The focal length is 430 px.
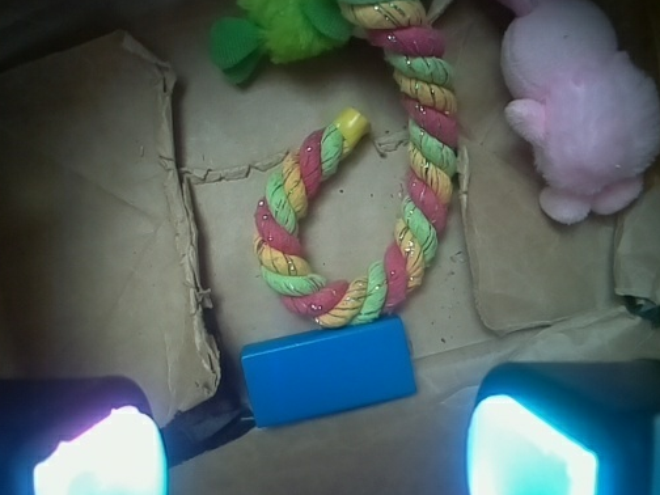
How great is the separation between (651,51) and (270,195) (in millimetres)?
144

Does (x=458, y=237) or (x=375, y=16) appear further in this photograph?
(x=458, y=237)

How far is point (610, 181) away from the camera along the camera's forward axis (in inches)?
5.67

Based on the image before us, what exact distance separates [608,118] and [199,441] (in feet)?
0.597

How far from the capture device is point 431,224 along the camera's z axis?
164mm

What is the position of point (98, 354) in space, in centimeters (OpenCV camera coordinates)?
(-9.3, 4.3, 16.6)

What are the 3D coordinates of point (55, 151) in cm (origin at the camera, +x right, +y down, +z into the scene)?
(-11.2, -4.0, 16.6)

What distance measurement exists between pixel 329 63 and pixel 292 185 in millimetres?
55

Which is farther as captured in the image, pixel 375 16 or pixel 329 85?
pixel 329 85

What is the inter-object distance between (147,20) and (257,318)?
0.423 feet

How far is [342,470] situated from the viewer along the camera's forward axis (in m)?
0.166

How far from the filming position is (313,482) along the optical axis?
16.5cm

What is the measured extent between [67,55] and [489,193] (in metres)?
0.176

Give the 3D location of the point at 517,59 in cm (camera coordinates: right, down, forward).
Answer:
(6.2, -6.1, 14.2)

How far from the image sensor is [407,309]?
173 millimetres

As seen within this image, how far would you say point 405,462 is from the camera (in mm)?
167

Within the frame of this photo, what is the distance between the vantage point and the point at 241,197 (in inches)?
6.78

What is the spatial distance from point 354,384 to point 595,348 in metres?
0.091

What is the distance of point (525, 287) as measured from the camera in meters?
0.171

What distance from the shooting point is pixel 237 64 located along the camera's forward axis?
0.515ft
